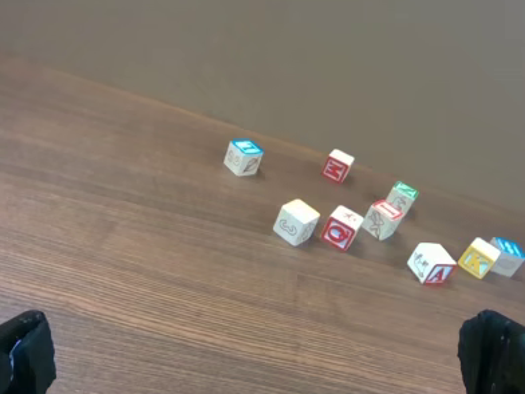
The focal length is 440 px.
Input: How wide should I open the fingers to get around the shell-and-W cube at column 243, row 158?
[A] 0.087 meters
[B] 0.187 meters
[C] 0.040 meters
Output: C
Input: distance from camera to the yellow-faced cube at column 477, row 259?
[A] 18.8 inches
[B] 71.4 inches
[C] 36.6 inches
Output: A
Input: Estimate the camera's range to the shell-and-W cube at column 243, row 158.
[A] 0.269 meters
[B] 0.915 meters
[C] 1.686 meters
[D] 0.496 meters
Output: D
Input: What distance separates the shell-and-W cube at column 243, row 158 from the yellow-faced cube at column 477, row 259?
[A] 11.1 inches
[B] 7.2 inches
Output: A
